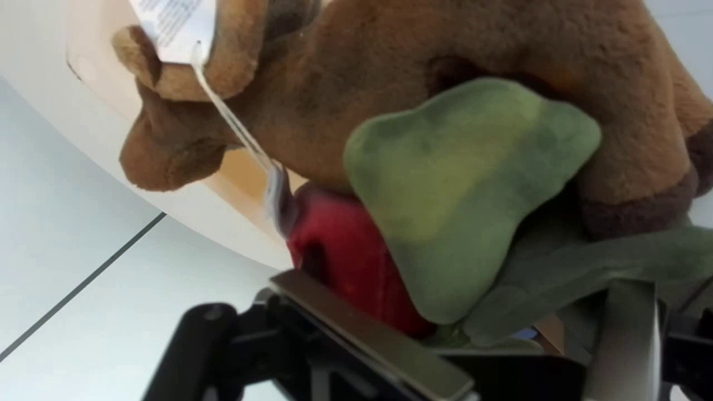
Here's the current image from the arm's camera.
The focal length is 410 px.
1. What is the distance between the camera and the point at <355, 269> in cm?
12.5 centimeters
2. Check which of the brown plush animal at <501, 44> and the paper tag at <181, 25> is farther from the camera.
The paper tag
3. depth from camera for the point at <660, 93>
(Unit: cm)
9.7 centimeters
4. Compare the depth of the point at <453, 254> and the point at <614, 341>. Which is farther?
The point at <453, 254>
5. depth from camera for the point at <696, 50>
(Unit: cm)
12.1 centimeters
